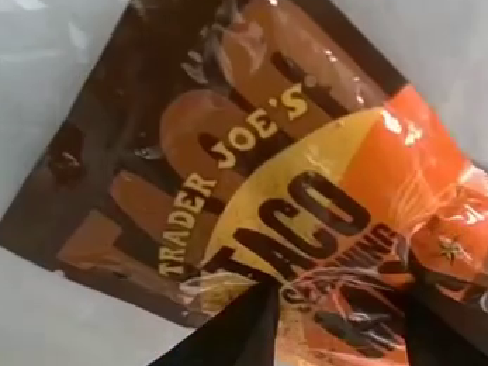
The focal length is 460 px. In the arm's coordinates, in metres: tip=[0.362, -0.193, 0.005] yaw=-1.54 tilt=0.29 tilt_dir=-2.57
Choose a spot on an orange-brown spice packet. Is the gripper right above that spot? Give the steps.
Orange-brown spice packet: pixel (307, 193)
Where the gripper would land: (344, 298)
Gap right in the picture ≈ -0.008 m
Gap up in the picture ≈ 0.028 m
Picture right, in the arm's axes = (cos(yaw), sin(yaw)) = (cos(-1.54), sin(-1.54)) = (0.031, -1.000)
Picture up, in the arm's axes = (-sin(yaw), cos(yaw)) = (1.000, 0.031)
Move = gap right × picture right + gap up × picture up = -0.008 × (0.031, -1.000) + 0.028 × (1.000, 0.031) = (0.028, 0.009) m
Goal = tip + move = (0.362, -0.193) + (0.028, 0.009) = (0.390, -0.184) m
Length of the move = √(0.028² + 0.009²) = 0.029 m
Lined up (within 0.02 m)? 0.029 ≥ 0.02, so no
